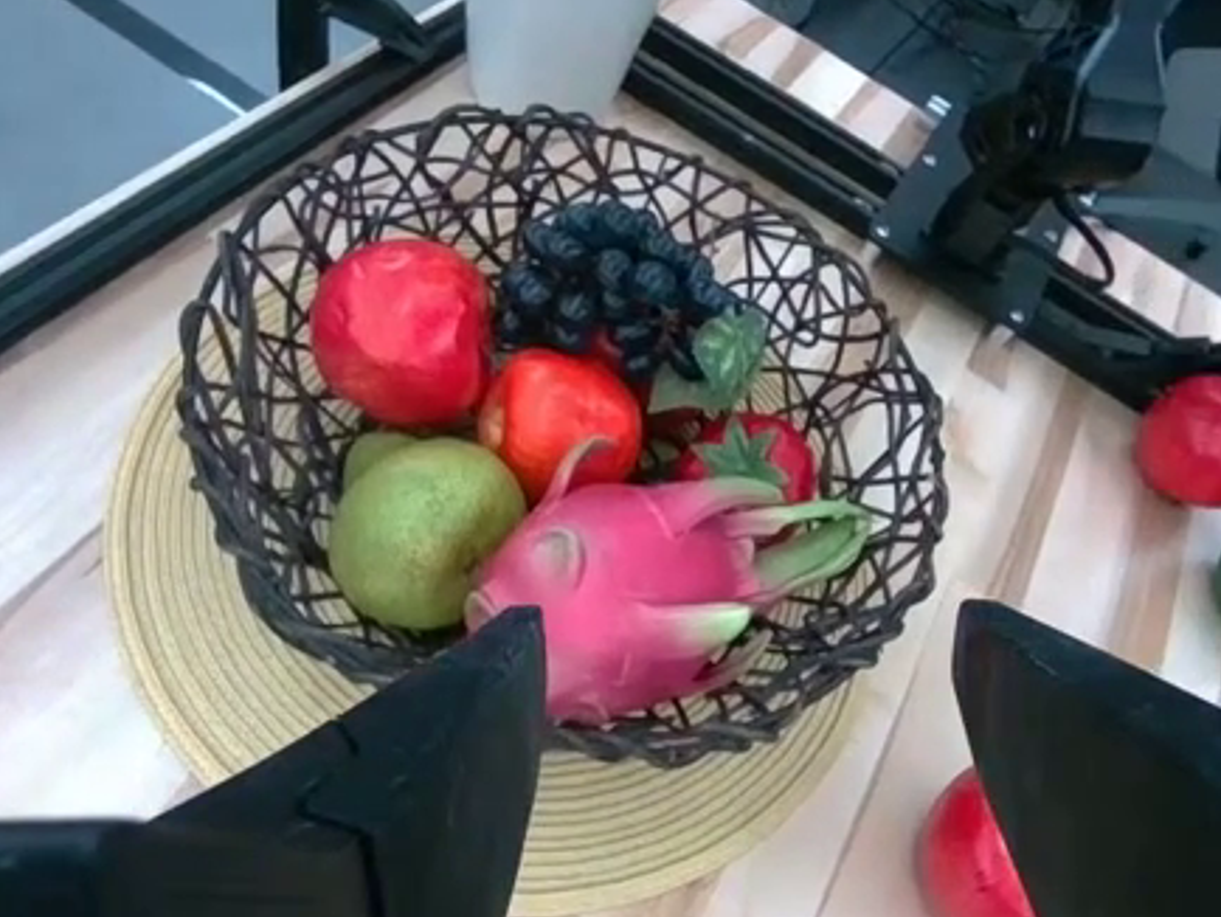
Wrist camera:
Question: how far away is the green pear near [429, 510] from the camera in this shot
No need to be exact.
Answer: About 0.35m.

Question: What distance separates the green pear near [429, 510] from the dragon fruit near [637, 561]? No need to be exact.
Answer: Straight line: 0.09m.

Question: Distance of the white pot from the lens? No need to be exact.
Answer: 0.52m, roughly.

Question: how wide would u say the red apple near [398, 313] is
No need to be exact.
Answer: It's about 0.07m across.

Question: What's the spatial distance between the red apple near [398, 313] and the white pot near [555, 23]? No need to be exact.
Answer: Best guess: 0.25m.

